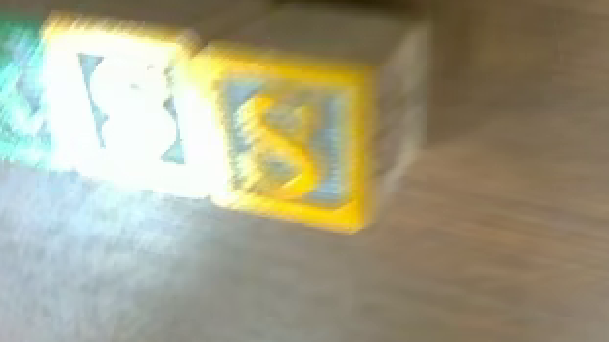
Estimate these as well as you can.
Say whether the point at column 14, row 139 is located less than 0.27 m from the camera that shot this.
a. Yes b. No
a. Yes
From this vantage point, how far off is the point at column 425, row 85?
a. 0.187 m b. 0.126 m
b. 0.126 m
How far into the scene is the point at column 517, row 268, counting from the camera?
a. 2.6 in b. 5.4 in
b. 5.4 in
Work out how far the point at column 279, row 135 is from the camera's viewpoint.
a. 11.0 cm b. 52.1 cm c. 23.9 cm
a. 11.0 cm
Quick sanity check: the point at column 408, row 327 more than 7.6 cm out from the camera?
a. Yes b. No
a. Yes
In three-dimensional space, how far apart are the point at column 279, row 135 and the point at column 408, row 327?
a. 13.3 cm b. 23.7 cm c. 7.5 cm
c. 7.5 cm
